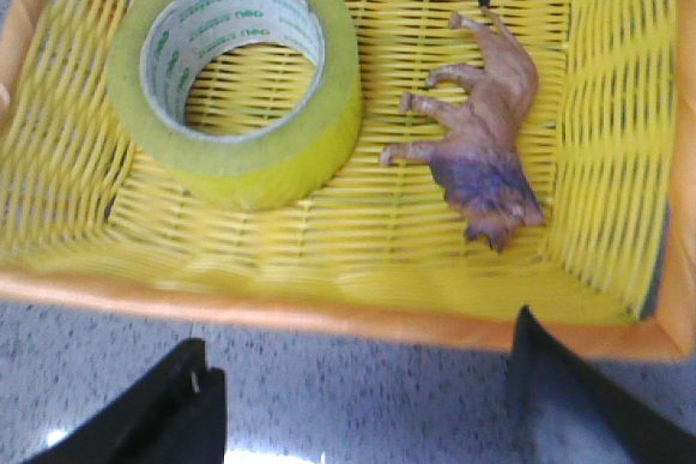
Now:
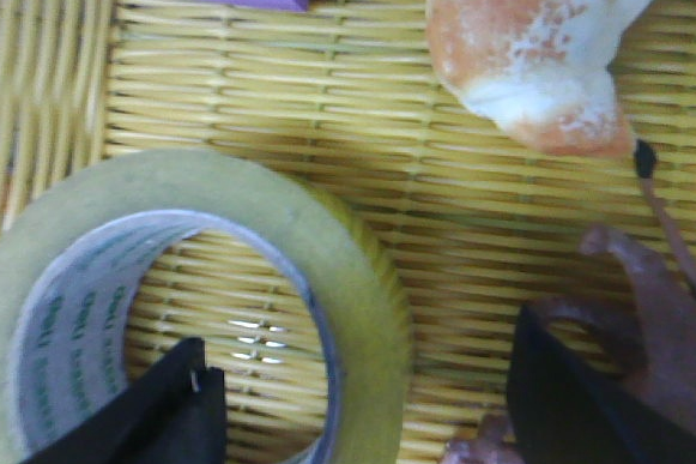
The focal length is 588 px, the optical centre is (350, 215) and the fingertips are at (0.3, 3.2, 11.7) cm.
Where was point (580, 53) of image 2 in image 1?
out of view
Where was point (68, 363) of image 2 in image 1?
[164, 81]
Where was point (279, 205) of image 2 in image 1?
out of view
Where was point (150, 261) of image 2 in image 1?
[203, 64]
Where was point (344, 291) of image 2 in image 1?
[326, 5]
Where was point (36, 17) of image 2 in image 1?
out of view
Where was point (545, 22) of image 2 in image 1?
out of view
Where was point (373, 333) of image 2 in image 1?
[341, 23]
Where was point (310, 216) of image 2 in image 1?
out of view
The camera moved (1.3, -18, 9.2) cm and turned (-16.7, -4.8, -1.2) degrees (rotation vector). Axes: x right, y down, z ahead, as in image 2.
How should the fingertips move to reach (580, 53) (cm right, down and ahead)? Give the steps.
In image 1: out of view, so can't triangulate
Depth: about 14.1 cm
Right of the camera = (x - centre x) * depth / focal length = (580 - 350) * 14.1 / 588 = 5.5 cm
Down from the camera = (y - centre y) * depth / focal length = (53 - 215) * 14.1 / 588 = -3.9 cm
Offset = (right, down, depth) - fingertips = (5.5, -3.9, 14.1) - (0.3, 3.2, 11.7) = (5.2, -7.1, 2.4) cm
Between the fingers? no
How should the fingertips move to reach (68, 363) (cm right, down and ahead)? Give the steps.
In image 1: (164, 81)
Lens distortion: small
With the camera's turn undone = (164, 81) rotated by (16.7, 4.8, 1.2) degrees = (204, -116)
Shift in y = -116 - 363 = -479 px
Pixels from centre = -116 - 215 = -331 px
Depth = (focal length * move down - pixels from centre * move ahead) / shift = (588 * (-18) - (-331) * 9.2) / (-479) = (-10584 - (-3045.2)) / (-479) = -7538.8 / (-479) = 15.7 cm
Right of the camera = (x - centre x) * depth / focal length = (68 - 350) * 15.7 / 588 = -7.5 cm
Down from the camera = (y - centre y) * depth / focal length = (363 - 215) * 15.7 / 588 = 4.0 cm
Offset = (right, down, depth) - fingertips = (-7.5, 4.0, 15.7) - (0.3, 3.2, 11.7) = (-7.8, 0.8, 4.0) cm
Between the fingers? no
